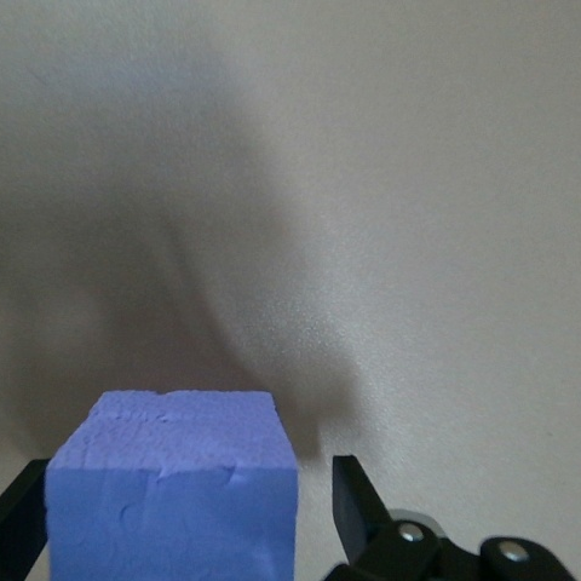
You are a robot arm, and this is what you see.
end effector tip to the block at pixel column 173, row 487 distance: 0.060 meters.
